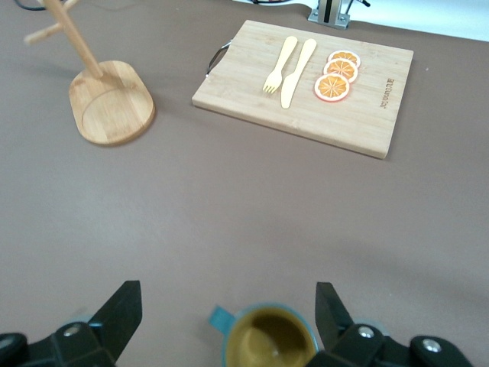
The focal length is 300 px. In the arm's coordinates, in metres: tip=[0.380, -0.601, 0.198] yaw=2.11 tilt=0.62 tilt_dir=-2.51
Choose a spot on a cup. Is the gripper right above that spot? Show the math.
Cup: at (267, 334)
Spot straight below the gripper: (245, 321)
Offset right in the image: about 0.019 m
Offset up in the image: about -0.009 m
Image right, in the arm's axes = (cos(yaw), sin(yaw)) = (cos(2.11), sin(2.11)) = (-0.513, 0.858)
Image up, in the arm's axes = (-sin(yaw), cos(yaw)) = (-0.858, -0.513)
Move = offset right * image right + offset up * image up = 0.019 * (-0.513, 0.858) + (-0.009) * (-0.858, -0.513) = (-0.002, 0.021) m
Goal = tip + move = (0.380, -0.601) + (-0.002, 0.021) = (0.378, -0.580) m
Length of the move = sqrt((-0.002)^2 + 0.021^2) = 0.021 m
Lined up (within 0.02 m)? 0.021 >= 0.02, so no
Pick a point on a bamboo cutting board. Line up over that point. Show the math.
Bamboo cutting board: at (357, 124)
Spot straight below the gripper: (245, 321)
Offset right in the image: about 0.172 m
Offset up in the image: about 0.281 m
Image right, in the arm's axes = (cos(yaw), sin(yaw)) = (cos(2.11), sin(2.11)) = (-0.513, 0.858)
Image up, in the arm's axes = (-sin(yaw), cos(yaw)) = (-0.858, -0.513)
Move = offset right * image right + offset up * image up = 0.172 * (-0.513, 0.858) + 0.281 * (-0.858, -0.513) = (-0.329, 0.003) m
Goal = tip + move = (0.380, -0.601) + (-0.329, 0.003) = (0.051, -0.598) m
Length of the move = sqrt((-0.329)^2 + 0.003^2) = 0.329 m
Already lined up (within 0.02 m)? 0.329 >= 0.02, so no
